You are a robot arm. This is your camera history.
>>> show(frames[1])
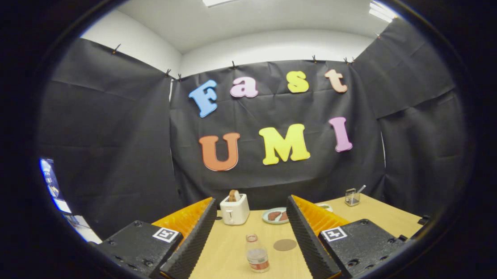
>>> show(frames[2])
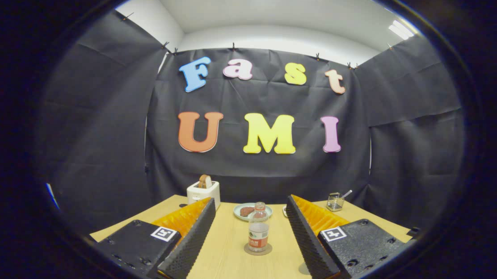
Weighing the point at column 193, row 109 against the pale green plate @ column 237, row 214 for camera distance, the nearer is the pale green plate @ column 237, row 214.
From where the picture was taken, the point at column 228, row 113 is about 0.954 m away.
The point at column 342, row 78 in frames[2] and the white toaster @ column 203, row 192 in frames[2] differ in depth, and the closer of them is the white toaster @ column 203, row 192 in frames[2].
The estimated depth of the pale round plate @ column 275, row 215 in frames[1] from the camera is 0.735 m.
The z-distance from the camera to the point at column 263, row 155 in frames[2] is 0.921 m.
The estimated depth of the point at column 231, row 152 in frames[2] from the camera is 0.918 m.
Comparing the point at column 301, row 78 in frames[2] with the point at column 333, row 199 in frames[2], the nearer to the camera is the point at column 333, row 199 in frames[2].
